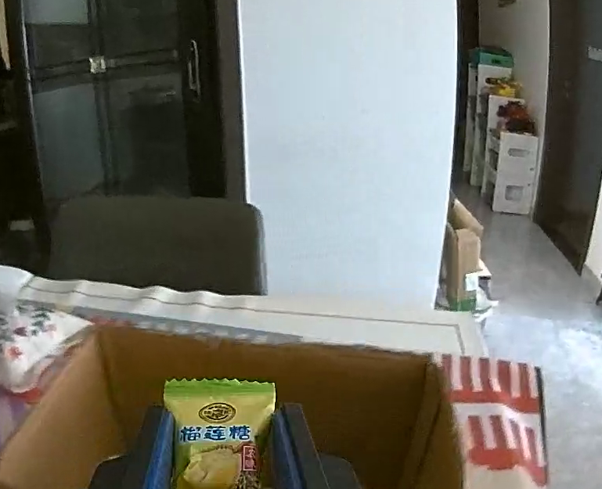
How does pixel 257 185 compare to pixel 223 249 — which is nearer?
pixel 223 249

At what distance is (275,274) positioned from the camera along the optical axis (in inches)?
60.25

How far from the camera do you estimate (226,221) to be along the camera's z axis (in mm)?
720

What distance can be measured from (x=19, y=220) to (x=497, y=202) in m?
3.22

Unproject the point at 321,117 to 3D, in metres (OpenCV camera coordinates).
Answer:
(0.064, -0.356, 1.329)

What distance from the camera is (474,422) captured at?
0.44 meters

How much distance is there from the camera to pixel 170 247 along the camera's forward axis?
724 mm

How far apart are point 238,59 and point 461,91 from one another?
11.268 ft

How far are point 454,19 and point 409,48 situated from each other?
15.8cm

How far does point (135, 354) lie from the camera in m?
0.31

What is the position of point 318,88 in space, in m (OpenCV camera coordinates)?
(0.057, -0.435, 1.298)

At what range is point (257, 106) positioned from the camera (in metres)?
1.33

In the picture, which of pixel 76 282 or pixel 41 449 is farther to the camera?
pixel 76 282

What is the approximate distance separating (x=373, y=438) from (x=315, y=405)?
52 mm

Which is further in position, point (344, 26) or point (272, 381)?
point (344, 26)

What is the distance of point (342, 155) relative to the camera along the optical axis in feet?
4.48

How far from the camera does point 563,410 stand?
1476mm

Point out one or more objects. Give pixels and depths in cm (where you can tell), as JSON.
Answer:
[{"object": "box", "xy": [279, 375]}, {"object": "durian candy", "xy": [221, 454], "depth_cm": 10.1}]
